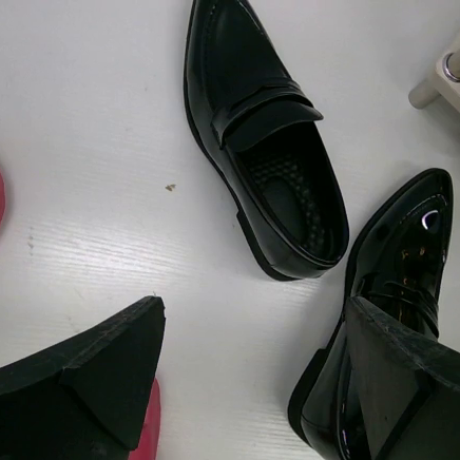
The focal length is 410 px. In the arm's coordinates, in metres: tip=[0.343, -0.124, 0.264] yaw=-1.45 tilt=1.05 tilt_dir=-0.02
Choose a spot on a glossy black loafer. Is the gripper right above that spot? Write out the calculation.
Glossy black loafer: pixel (399, 284)
Where the gripper would land: (202, 312)
Error right in the image ≈ 0.168 m
Error up in the image ≈ 0.024 m
Image right, in the arm's axes = (cos(yaw), sin(yaw)) = (cos(-1.45), sin(-1.45)) = (0.121, -0.993)
Image up, in the arm's axes = (-sin(yaw), cos(yaw)) = (0.993, 0.121)
Move = error right × image right + error up × image up = 0.168 × (0.121, -0.993) + 0.024 × (0.993, 0.121) = (0.044, -0.164) m
New position = tip + move = (0.343, -0.124) + (0.044, -0.164) = (0.387, -0.288) m
Length of the move = √(0.044² + (-0.164)²) = 0.170 m
Lined up (within 0.02 m)? 0.170 ≥ 0.02, so no
